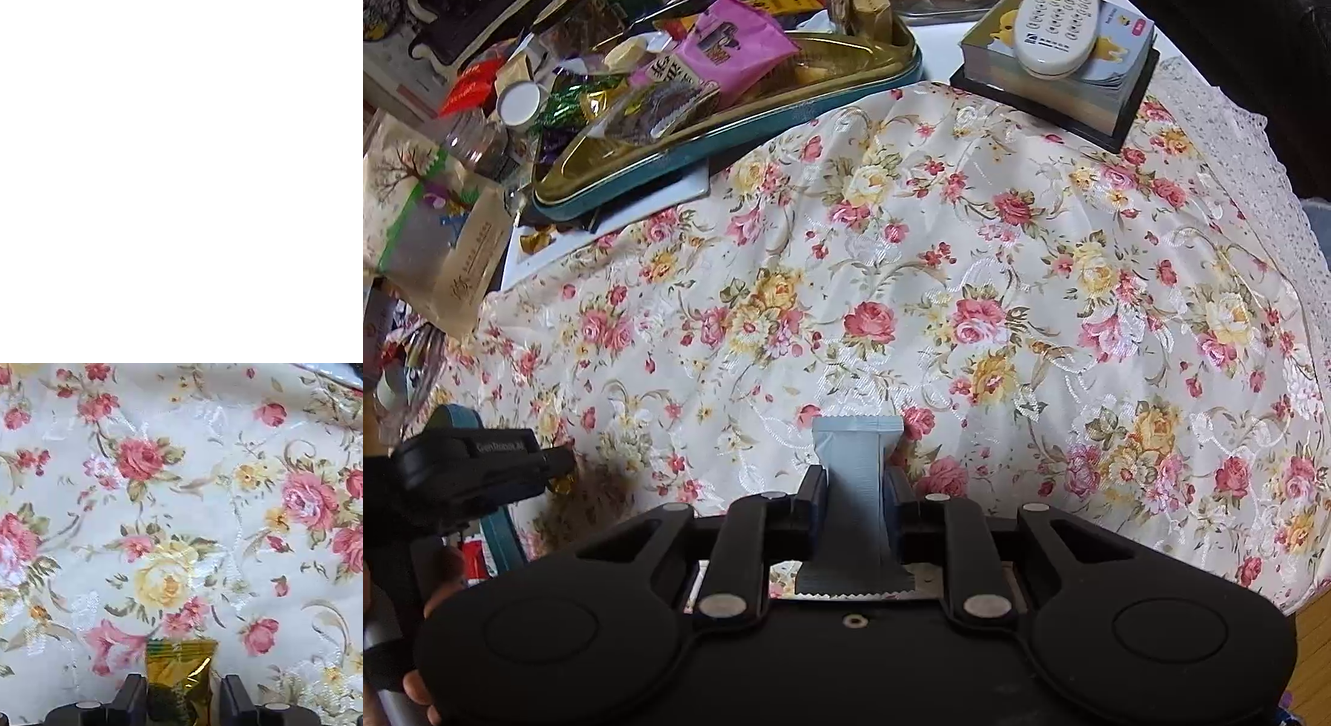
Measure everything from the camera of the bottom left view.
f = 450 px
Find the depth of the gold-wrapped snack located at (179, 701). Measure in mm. ~143 millimetres
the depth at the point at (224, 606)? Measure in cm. ~18.0 centimetres
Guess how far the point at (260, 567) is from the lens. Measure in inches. ~7.3 inches
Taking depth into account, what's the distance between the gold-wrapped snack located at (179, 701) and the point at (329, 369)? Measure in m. ~0.165 metres
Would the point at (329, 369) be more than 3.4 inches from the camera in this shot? yep
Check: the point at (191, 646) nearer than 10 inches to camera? yep
